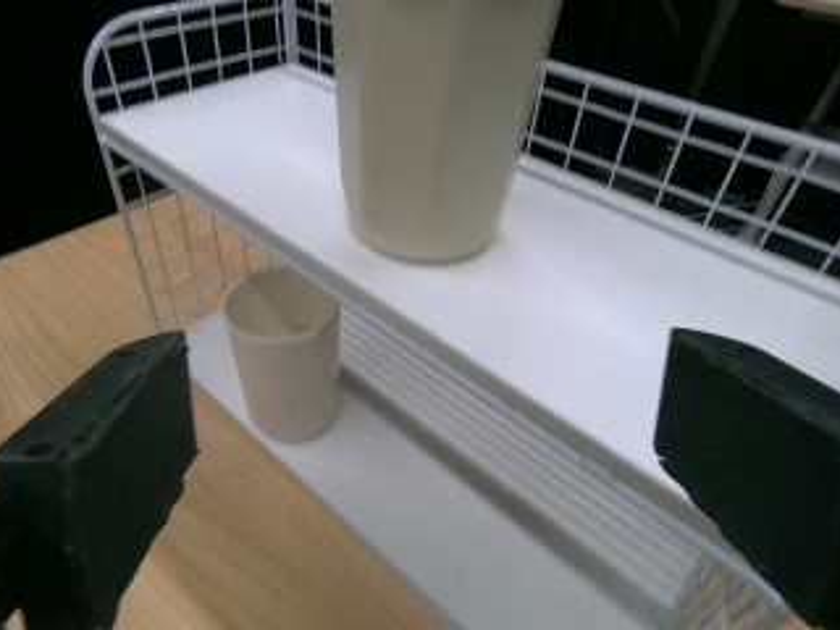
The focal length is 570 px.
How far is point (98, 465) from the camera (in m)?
0.063
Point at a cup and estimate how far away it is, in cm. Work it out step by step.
Location: (284, 355)
Edge pixels: (234, 354), (337, 354)
Size in the image = 337 - 234 = 103 px
Real size ~ 6.2 cm
Distance = focal length * real size / size in the image = 570 * 6.2 / 103 = 34.3 cm
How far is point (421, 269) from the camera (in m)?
0.250
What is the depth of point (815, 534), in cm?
6.5
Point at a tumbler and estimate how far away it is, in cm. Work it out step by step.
Location: (437, 119)
Edge pixels: (339, 132), (526, 132)
Size in the image = 526 - 339 = 187 px
Real size ~ 7.5 cm
Distance = focal length * real size / size in the image = 570 * 7.5 / 187 = 22.9 cm
